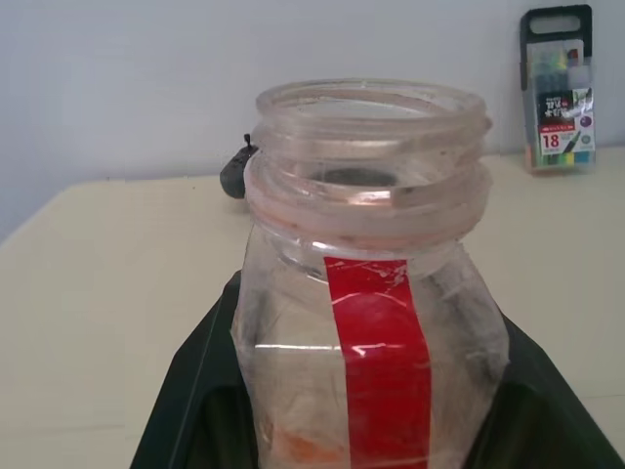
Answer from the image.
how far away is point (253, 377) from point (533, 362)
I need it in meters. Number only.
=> 0.050
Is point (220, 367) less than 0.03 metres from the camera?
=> No
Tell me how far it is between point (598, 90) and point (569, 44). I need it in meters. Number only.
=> 0.092
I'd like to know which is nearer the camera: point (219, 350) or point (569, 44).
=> point (219, 350)
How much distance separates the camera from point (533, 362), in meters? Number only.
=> 0.068
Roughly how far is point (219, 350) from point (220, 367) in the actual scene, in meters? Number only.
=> 0.004
